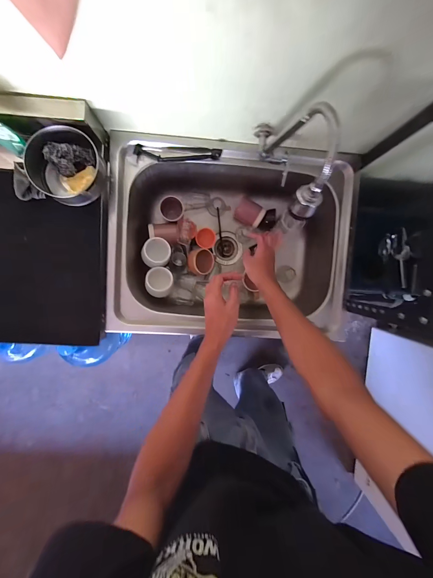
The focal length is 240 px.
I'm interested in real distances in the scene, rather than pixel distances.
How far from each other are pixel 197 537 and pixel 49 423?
5.478 ft

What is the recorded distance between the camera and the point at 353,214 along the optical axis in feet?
2.05

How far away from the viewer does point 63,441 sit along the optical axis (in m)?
1.49

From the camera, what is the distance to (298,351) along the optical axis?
428 millimetres

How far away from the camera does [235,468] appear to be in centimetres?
45.1

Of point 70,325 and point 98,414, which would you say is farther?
point 98,414

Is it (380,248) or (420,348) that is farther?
(420,348)

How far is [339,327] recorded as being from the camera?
64.4 cm

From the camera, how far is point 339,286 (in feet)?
2.13

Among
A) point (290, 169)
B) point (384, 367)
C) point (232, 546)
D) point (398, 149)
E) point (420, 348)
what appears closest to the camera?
point (232, 546)

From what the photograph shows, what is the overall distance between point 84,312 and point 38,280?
0.15m

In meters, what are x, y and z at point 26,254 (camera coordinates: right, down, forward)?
(-0.479, -0.087, 0.611)

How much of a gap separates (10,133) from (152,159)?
27.8 centimetres

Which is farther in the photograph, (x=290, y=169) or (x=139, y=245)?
(x=139, y=245)

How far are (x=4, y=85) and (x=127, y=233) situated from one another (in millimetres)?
339

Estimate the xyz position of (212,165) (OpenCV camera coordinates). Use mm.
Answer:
(-11, -315, 621)

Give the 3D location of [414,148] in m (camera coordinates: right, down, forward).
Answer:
(0.526, -0.373, 0.643)

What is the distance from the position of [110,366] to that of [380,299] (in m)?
1.47

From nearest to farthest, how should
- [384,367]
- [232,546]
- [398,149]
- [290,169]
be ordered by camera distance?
1. [232,546]
2. [290,169]
3. [398,149]
4. [384,367]

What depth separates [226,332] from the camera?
0.47 m

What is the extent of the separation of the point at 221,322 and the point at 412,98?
0.49 metres

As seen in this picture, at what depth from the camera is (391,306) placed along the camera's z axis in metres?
1.12

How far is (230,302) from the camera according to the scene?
0.48 m
